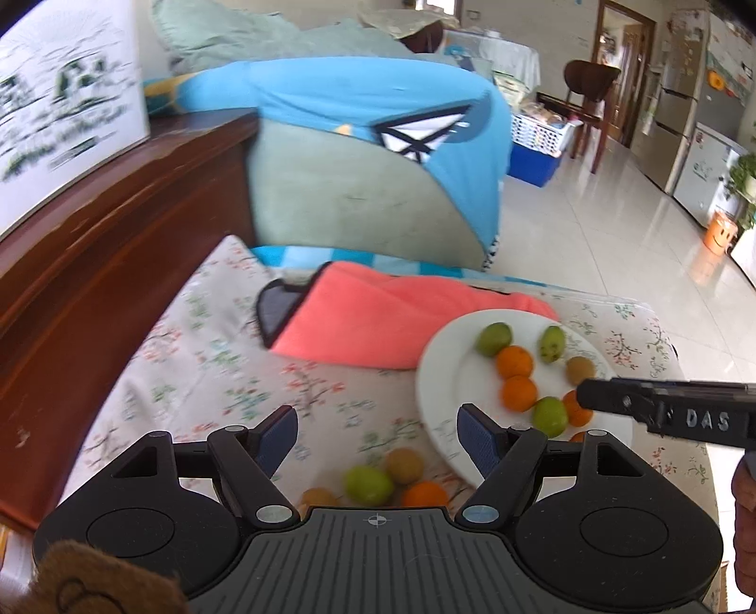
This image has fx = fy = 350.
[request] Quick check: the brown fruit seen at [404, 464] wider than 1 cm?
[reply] yes
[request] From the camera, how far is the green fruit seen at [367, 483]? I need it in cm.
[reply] Its depth is about 21.2 cm.
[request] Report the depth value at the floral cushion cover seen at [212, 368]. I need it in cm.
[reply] I'd estimate 30.0 cm.
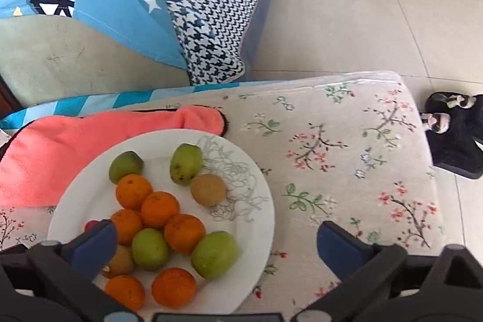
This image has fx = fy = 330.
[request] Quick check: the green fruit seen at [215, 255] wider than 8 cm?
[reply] no
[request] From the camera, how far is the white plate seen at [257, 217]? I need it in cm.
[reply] Its depth is about 25.1 cm.
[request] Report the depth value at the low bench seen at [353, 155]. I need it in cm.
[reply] I'd estimate 28.3 cm.
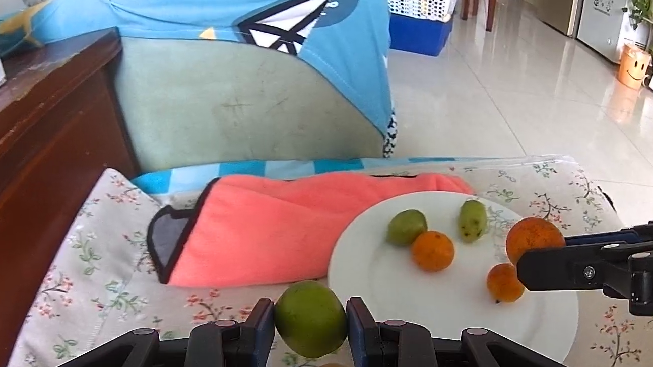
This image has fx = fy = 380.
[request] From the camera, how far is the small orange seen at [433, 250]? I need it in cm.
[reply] Its depth is about 28.1 cm.
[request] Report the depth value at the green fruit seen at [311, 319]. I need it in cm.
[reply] I'd estimate 13.9 cm.
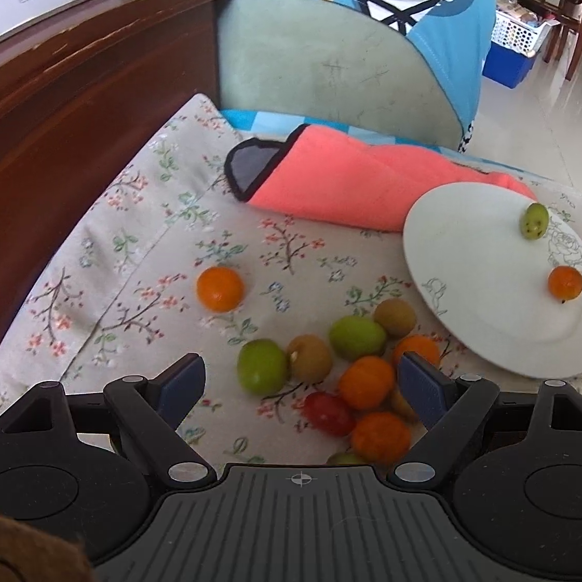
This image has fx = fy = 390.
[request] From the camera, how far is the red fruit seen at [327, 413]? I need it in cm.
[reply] Its depth is about 20.3 cm.
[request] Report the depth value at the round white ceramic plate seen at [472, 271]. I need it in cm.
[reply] I'd estimate 29.0 cm.
